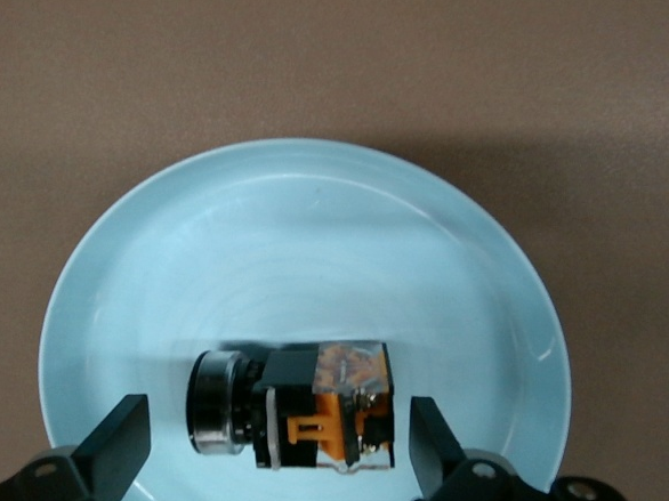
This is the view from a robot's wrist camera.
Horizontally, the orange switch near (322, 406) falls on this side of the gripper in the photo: right
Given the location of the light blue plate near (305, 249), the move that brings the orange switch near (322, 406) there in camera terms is 0.01m left, 0.05m up and 0.02m forward.
